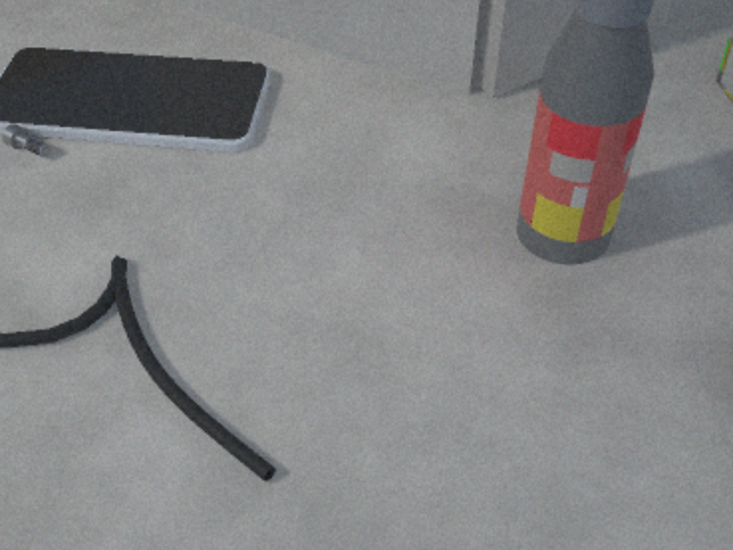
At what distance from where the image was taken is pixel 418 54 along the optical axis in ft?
1.896

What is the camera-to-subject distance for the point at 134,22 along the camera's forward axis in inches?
24.81

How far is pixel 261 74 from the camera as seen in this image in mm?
579

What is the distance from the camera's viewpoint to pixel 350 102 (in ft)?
1.886

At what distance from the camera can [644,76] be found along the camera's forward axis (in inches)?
16.64

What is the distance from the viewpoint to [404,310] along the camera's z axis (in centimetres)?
46.6

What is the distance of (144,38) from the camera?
0.618 m
